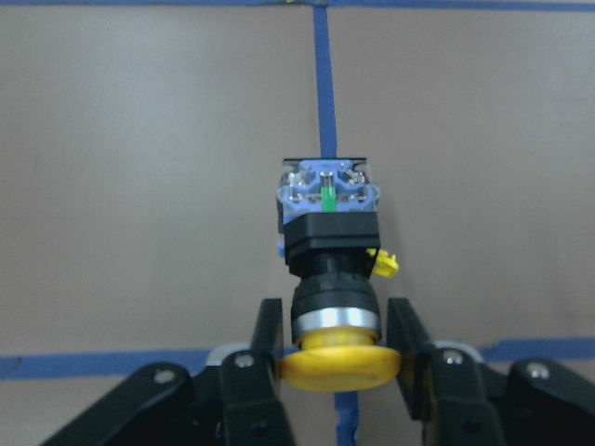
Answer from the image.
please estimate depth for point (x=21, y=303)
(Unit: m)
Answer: 0.200
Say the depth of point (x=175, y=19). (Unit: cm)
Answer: 26.6
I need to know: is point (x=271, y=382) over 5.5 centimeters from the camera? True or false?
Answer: True
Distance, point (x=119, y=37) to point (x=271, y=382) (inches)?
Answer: 9.5
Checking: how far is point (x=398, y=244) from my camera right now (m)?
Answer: 0.213
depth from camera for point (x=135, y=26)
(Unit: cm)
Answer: 26.6
